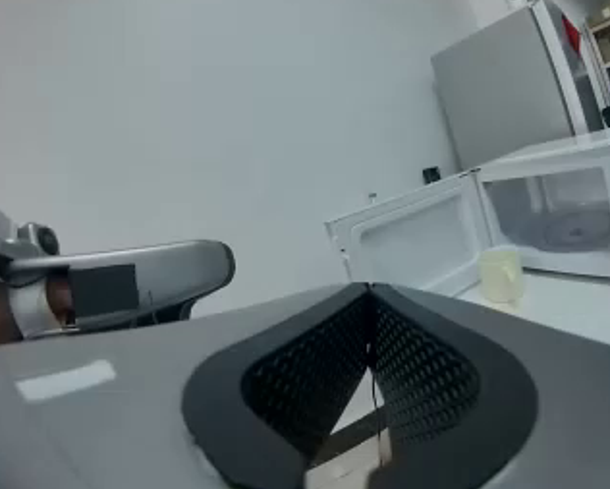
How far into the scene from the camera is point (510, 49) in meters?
0.657

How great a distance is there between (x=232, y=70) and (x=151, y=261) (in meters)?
0.971

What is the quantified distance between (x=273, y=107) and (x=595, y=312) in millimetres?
1017

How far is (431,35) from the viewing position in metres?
1.055

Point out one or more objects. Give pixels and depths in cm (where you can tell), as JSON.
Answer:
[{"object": "cup", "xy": [500, 275], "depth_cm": 46.0}, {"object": "microwave", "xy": [609, 215]}]

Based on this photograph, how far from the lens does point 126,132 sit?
84.7 centimetres

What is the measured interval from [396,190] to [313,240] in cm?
37.8

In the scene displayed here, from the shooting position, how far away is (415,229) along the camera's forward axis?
1.776 ft

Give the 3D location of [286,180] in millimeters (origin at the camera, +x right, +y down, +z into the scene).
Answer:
(-66, -210, 981)

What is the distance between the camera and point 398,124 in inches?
41.55

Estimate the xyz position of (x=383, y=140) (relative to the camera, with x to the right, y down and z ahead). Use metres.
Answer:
(0.297, -0.397, 1.048)

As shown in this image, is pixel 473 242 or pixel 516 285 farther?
pixel 473 242

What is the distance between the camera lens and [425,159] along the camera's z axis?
109.9cm

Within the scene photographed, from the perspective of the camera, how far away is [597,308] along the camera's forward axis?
31.6 cm

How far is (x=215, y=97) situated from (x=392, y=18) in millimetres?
872

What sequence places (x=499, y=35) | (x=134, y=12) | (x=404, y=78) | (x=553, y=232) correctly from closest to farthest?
(x=553, y=232) → (x=499, y=35) → (x=134, y=12) → (x=404, y=78)

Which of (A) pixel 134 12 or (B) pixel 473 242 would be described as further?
(A) pixel 134 12

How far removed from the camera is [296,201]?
0.997 meters
